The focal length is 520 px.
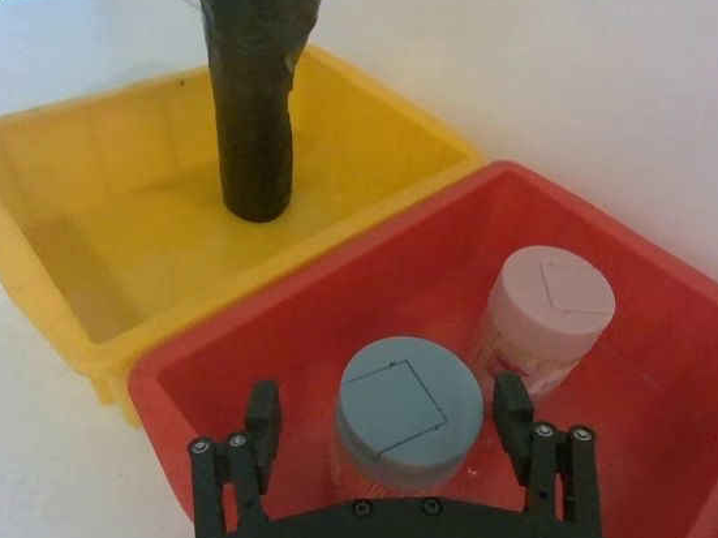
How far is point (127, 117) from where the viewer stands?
0.32 meters

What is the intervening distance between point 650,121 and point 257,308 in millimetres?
242

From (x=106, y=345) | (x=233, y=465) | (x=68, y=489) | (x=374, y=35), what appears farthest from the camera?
(x=374, y=35)

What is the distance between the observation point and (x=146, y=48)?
492 millimetres

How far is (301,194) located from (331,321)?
0.14m

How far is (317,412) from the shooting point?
25.4 centimetres

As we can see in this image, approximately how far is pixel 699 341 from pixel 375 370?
0.19 metres

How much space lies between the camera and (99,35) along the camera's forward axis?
0.50 metres

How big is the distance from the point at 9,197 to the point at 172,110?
0.11 m

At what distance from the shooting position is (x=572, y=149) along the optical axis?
0.33 meters

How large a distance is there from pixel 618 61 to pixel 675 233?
10.6 cm

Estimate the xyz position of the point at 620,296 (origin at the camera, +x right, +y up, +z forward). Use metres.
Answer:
(0.144, -0.015, 0.281)

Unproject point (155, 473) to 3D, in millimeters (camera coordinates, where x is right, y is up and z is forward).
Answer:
(-91, -91, 227)

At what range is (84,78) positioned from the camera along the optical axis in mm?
443

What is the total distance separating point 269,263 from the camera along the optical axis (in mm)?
227

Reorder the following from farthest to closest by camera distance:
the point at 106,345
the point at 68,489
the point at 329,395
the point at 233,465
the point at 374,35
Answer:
the point at 374,35, the point at 329,395, the point at 68,489, the point at 106,345, the point at 233,465

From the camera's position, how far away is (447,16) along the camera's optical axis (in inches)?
13.88

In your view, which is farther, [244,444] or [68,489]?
[68,489]

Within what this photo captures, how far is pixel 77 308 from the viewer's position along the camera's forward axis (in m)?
0.28

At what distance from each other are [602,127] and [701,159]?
0.187 ft

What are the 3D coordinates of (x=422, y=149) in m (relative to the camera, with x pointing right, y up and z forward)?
(0.041, 0.077, 0.330)

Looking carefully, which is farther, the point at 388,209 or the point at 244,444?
the point at 388,209

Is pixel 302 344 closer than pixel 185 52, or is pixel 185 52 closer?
pixel 302 344
